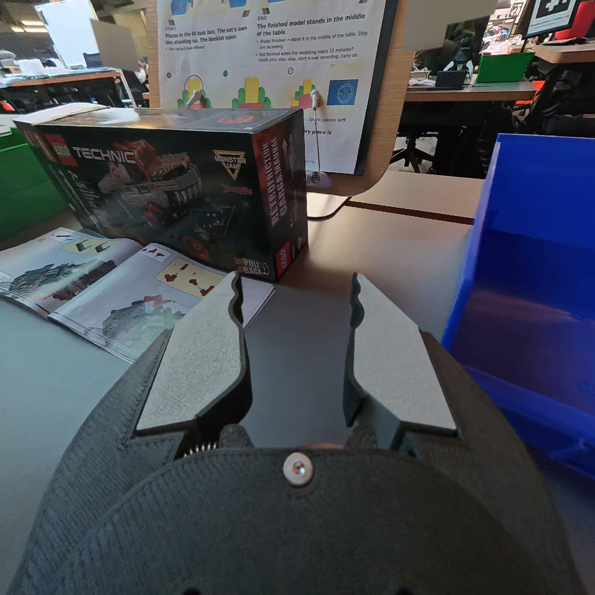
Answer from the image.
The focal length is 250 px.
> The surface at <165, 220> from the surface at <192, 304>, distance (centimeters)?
Roughly 10 cm in a straight line.
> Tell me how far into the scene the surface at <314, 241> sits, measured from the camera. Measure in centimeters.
Maybe 33 cm.
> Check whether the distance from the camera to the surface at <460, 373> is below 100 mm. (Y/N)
Y
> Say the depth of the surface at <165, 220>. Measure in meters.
I'd estimate 0.27 m.
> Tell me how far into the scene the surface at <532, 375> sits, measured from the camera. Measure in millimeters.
183 mm from the camera.
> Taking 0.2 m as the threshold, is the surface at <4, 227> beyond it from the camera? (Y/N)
Y
